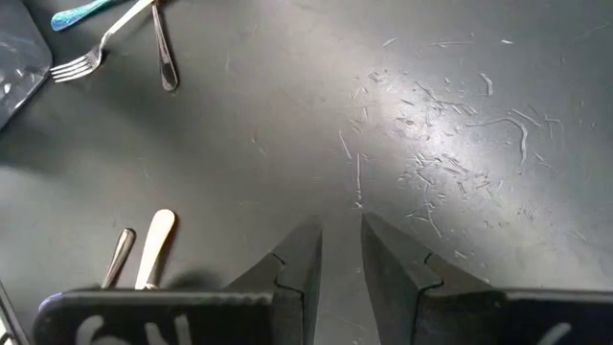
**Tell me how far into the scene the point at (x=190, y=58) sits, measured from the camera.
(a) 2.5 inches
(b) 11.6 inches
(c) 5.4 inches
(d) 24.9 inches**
(b) 11.6 inches

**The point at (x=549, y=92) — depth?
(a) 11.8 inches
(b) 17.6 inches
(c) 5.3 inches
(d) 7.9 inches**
(d) 7.9 inches

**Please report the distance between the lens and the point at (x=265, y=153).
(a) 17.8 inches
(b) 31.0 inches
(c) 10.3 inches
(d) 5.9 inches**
(c) 10.3 inches

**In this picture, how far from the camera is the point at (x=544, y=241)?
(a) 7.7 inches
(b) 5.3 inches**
(a) 7.7 inches

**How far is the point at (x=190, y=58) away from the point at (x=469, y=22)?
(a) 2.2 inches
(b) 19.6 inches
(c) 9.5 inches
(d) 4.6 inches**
(c) 9.5 inches

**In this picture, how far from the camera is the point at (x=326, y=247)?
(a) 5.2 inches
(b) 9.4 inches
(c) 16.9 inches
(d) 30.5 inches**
(b) 9.4 inches

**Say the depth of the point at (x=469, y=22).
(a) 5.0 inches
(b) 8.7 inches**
(b) 8.7 inches

